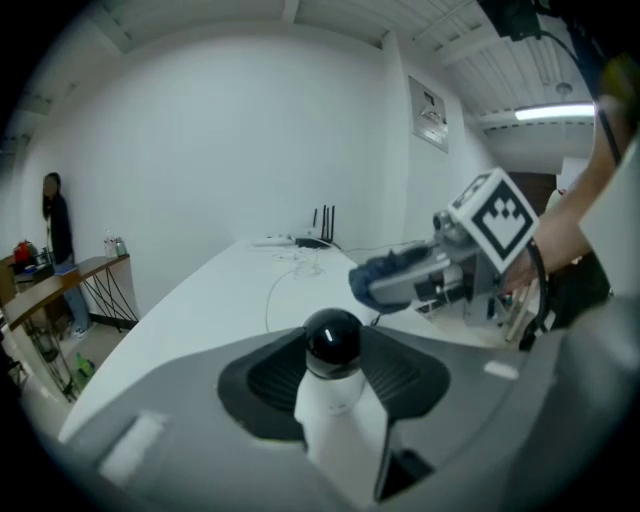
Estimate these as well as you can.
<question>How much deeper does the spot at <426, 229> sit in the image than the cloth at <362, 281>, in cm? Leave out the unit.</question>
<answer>84.4</answer>
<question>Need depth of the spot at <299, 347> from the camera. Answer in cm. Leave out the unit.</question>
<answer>9.9</answer>
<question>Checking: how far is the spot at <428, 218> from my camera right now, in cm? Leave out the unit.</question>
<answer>99.7</answer>
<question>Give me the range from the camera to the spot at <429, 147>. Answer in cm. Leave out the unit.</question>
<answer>84.8</answer>
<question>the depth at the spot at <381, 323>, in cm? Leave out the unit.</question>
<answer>26.4</answer>
